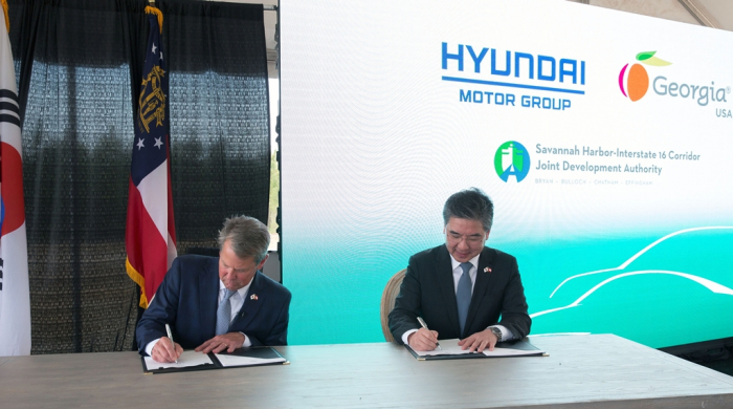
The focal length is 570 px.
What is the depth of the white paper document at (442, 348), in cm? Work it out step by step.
Endpoints: (418, 355), (477, 352)
Real size ≈ 23.2 cm
Size in the image = √((477 - 418)² + (355 - 352)²) = 59 px
Distance = focal length · real size / size in the image = 570 · 23.2 / 59 = 224.1 cm
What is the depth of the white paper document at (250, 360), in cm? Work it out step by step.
Endpoints: (215, 357), (285, 361)
Real size ≈ 25.0 cm
Size in the image = √((285 - 215)² + (361 - 357)²) = 70 px
Distance = focal length · real size / size in the image = 570 · 25.0 / 70 = 203.6 cm
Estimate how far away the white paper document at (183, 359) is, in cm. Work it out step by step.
Endpoints: (144, 363), (209, 357)
Real size ≈ 23.0 cm
Size in the image = √((209 - 144)² + (363 - 357)²) = 65 px
Distance = focal length · real size / size in the image = 570 · 23.0 / 65 = 201.7 cm
